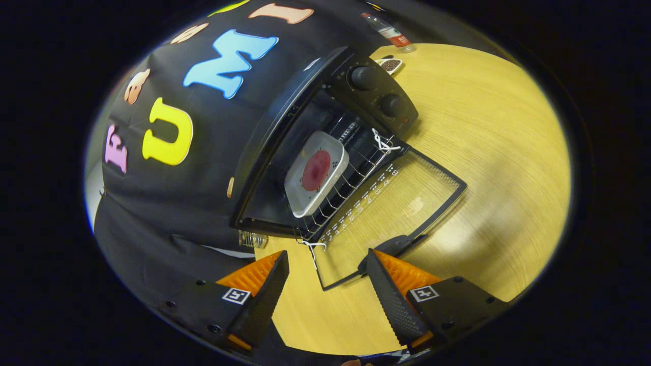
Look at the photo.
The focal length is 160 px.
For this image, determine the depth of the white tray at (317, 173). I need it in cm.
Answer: 27.2 cm
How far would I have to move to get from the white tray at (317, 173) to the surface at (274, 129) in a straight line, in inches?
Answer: 5.2 in
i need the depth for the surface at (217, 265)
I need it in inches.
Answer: 19.3 in
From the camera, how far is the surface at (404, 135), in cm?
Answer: 24.6 cm
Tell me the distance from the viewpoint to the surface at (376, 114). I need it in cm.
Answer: 19.0 cm
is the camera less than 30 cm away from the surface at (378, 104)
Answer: yes
